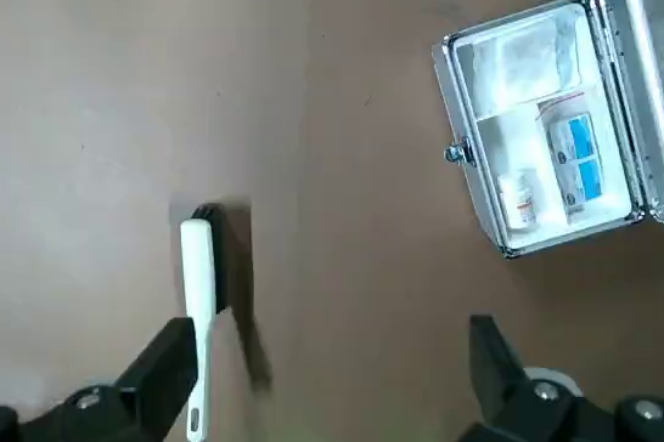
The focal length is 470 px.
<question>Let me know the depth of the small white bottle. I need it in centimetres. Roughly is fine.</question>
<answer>From the viewpoint of this photo, the small white bottle is 51 centimeters away.</answer>
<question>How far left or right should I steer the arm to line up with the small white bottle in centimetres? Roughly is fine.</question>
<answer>The side-to-side move that centers the gripper on the small white bottle is 17 centimeters to the right.</answer>
